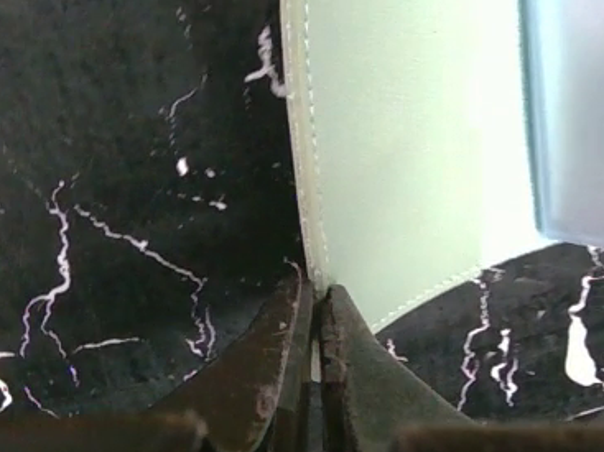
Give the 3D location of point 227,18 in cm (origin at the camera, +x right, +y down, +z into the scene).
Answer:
(-1.6, -4.6, 15.7)

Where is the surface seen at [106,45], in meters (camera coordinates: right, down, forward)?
(-0.043, -0.040, 0.156)

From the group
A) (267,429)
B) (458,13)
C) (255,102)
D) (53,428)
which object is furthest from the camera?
(255,102)

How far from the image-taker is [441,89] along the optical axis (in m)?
0.15

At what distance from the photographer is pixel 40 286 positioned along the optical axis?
0.582 feet

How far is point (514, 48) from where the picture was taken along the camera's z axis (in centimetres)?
15.6

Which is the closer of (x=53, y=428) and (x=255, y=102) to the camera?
(x=53, y=428)

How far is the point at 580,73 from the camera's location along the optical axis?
0.15m

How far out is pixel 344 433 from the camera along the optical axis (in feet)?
0.25

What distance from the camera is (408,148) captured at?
0.488 ft

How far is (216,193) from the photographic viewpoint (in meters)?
0.17

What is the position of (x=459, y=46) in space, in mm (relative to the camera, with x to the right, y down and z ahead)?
(33, -37, 147)

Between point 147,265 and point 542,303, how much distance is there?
4.33 inches

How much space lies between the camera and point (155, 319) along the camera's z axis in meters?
0.19

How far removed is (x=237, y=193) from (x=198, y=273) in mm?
24

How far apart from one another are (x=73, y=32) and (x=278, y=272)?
7.6cm

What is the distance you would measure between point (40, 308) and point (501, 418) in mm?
137

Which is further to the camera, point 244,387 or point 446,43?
point 446,43

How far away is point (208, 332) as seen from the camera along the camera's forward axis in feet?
0.62

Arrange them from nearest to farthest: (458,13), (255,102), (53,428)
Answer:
(53,428)
(458,13)
(255,102)

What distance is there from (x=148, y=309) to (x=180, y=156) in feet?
0.14

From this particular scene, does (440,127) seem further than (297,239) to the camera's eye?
No

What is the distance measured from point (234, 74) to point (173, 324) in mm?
67
